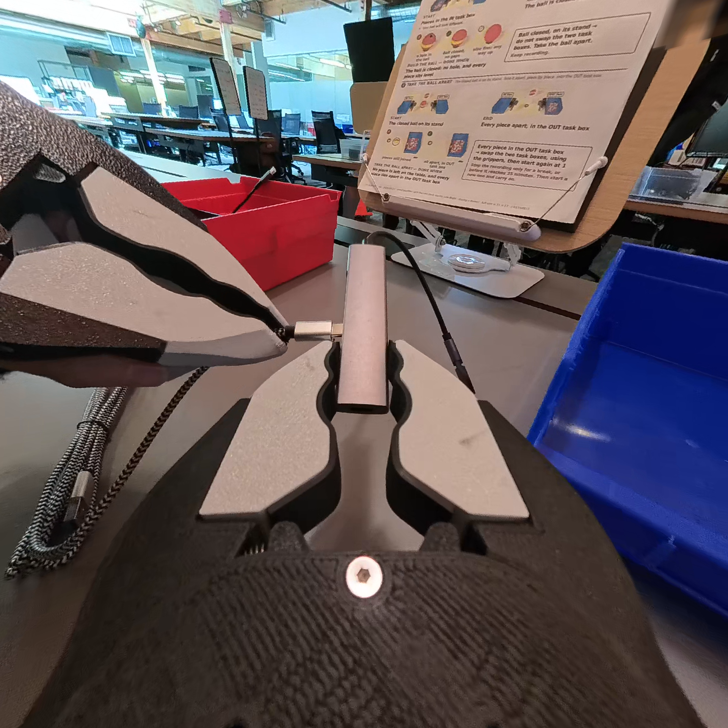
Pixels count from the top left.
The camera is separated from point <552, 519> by 6cm.
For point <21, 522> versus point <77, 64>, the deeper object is point <77, 64>.
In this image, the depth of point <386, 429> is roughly 23cm.
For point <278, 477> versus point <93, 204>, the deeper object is point <93, 204>.
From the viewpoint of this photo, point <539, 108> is 34cm away.
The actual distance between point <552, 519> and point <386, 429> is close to 17cm.
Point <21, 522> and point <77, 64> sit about 770cm from each other.
